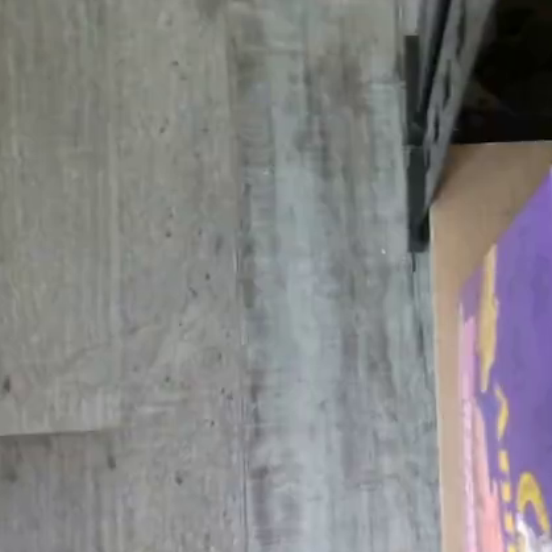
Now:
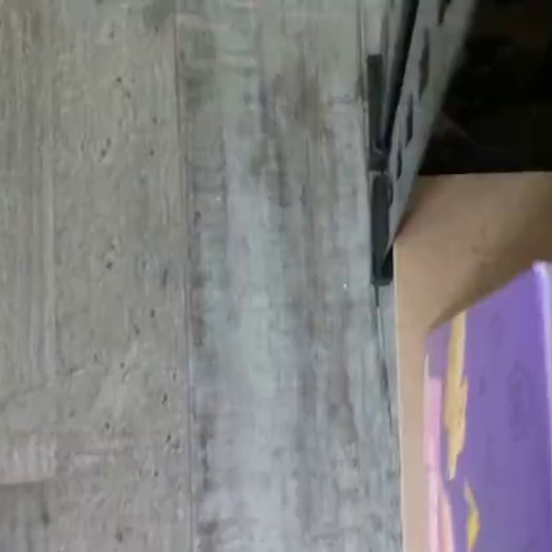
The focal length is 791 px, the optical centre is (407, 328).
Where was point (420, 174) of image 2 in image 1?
[454, 142]
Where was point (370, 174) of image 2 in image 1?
[407, 148]
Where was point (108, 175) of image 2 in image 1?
[167, 151]
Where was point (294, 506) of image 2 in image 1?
[337, 455]
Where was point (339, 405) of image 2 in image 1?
[378, 362]
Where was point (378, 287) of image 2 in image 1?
[415, 254]
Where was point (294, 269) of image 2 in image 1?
[336, 236]
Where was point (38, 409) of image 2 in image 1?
[105, 364]
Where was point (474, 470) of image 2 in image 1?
[504, 370]
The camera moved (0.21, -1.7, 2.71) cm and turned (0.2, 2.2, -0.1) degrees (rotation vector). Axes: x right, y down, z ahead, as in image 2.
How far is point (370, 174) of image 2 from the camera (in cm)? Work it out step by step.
In image 1: (407, 148)
Lens distortion: small
With the camera's turn undone = (407, 148) rotated by (-0.2, -2.2, 0.1) degrees = (377, 151)
Disparity in y = 151 - 174 = -23 px
Pixels from centre = 151 - 328 = -177 px
Depth = (focal length * move down - pixels from centre * move ahead) / disparity = (791 * (-1.7) - (-177) * 2.71) / (-23) = (-1344.7 - (-479.67)) / (-23) = -865.03 / (-23) = 37.6 cm
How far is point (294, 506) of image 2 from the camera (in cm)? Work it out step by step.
In image 1: (337, 455)
Lens distortion: small
With the camera's turn undone = (337, 455) rotated by (-0.2, -2.2, 0.1) degrees = (306, 458)
Disparity in y = 458 - 506 = -48 px
Pixels from centre = 458 - 328 = 130 px
Depth = (focal length * move down - pixels from centre * move ahead) / disparity = (791 * (-1.7) - 130 * 2.71) / (-48) = (-1344.7 - 352.3) / (-48) = -1697 / (-48) = 35.4 cm
